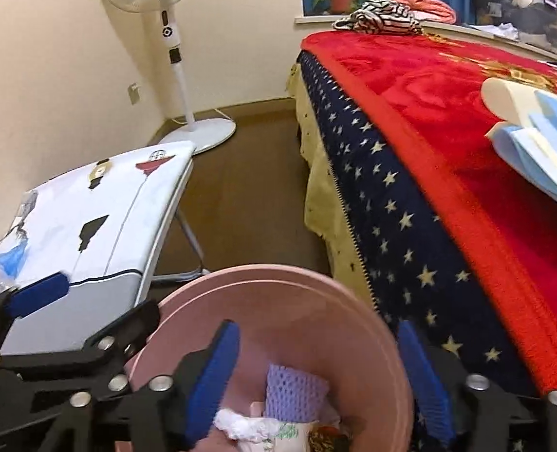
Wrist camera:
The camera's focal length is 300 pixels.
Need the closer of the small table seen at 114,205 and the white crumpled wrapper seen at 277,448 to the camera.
The white crumpled wrapper.
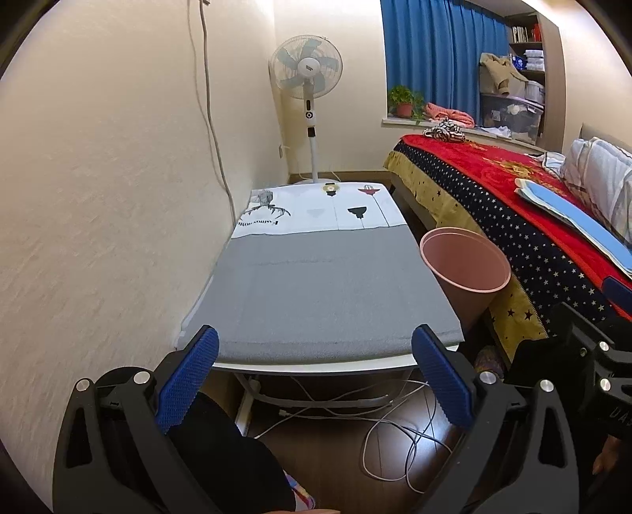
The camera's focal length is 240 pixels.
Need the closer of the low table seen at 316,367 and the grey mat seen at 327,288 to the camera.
The low table.
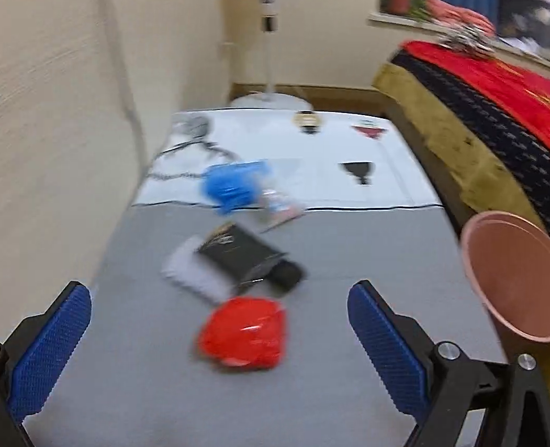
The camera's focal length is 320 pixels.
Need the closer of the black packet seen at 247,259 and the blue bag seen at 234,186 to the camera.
The black packet.
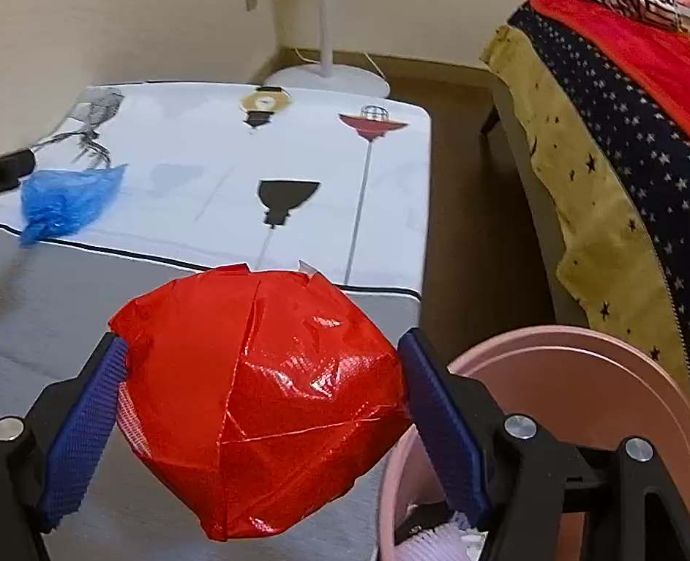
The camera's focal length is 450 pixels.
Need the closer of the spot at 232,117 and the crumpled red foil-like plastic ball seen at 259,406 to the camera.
The crumpled red foil-like plastic ball seen at 259,406.
